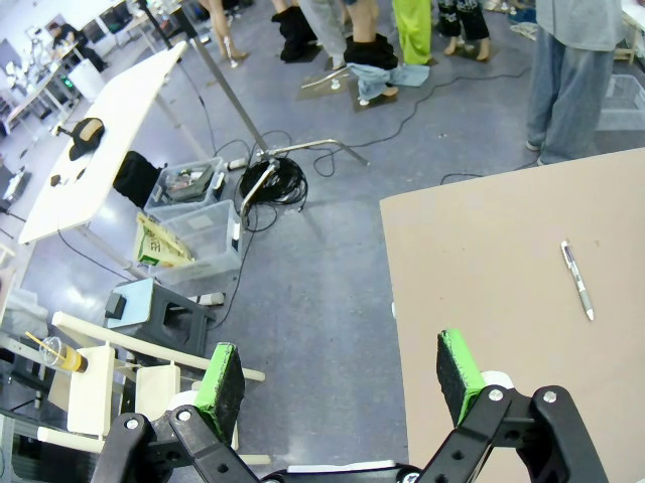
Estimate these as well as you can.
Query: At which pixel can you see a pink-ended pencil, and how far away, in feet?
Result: This image doesn't seem to have a pink-ended pencil in it.
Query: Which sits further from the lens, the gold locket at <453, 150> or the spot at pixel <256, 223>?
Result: There isn't a gold locket in this view.
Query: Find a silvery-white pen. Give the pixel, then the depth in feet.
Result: <576, 281>, 1.6 feet
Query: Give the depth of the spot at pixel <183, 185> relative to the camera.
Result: Depth: 7.1 feet.
